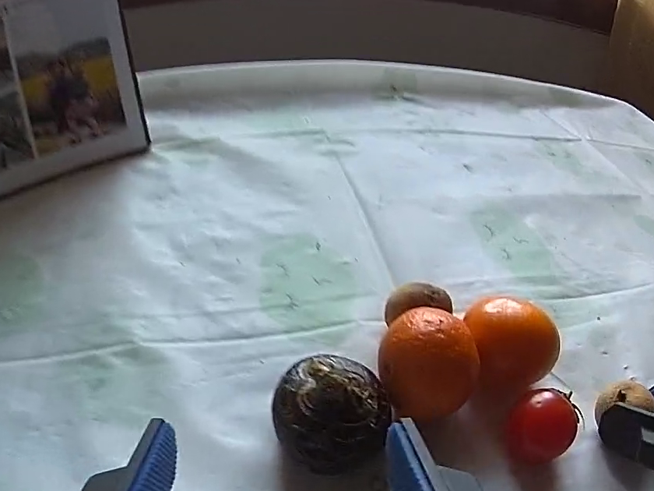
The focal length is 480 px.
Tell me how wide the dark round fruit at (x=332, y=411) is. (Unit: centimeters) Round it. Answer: 4 centimeters
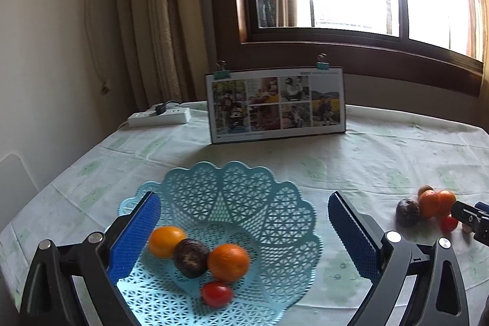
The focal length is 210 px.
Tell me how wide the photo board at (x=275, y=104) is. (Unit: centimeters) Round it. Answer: 14 centimeters
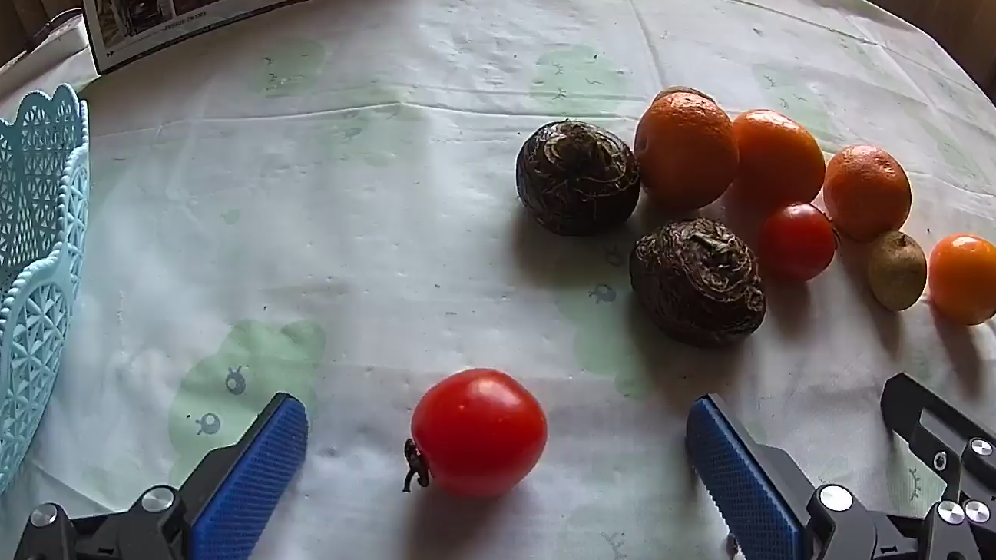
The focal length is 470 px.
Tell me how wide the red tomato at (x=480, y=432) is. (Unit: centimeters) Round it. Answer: 3 centimeters
